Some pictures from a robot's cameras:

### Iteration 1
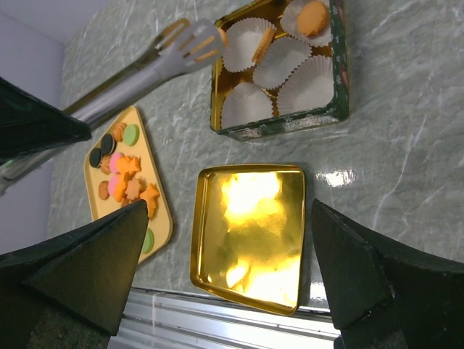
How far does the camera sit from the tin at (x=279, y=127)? 349 mm
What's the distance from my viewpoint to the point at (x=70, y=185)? 730 mm

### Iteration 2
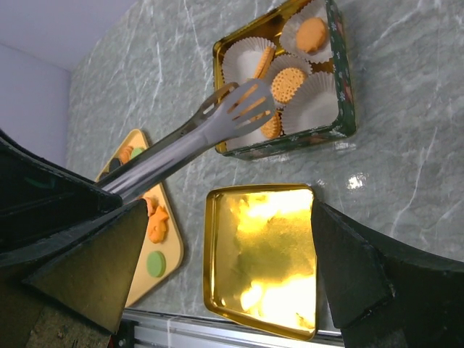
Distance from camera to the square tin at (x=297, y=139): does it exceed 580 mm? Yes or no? no
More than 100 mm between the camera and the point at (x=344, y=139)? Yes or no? yes
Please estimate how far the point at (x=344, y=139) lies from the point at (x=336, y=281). 245 mm
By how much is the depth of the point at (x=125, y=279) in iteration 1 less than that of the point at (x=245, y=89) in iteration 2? 136 mm
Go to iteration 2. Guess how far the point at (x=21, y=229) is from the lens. 176 mm
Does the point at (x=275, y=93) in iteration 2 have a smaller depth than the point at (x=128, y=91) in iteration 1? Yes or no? no
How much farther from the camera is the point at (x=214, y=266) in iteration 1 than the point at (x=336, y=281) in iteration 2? 299 mm
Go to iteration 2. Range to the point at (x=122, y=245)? 118 mm
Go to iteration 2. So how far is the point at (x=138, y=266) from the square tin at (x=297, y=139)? 401 mm
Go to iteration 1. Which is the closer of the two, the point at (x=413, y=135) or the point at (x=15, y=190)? the point at (x=413, y=135)
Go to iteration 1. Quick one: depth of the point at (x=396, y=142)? 294 mm
